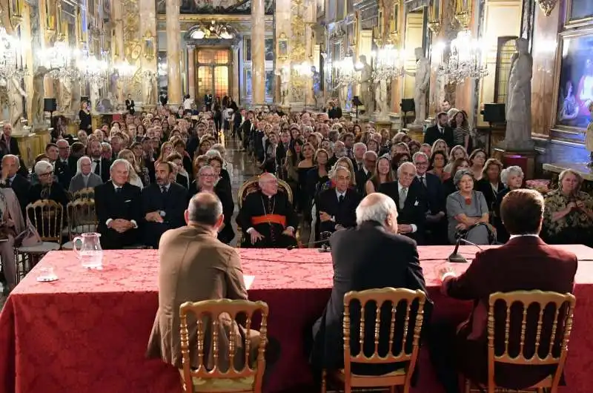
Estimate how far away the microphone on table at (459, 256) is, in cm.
433.2
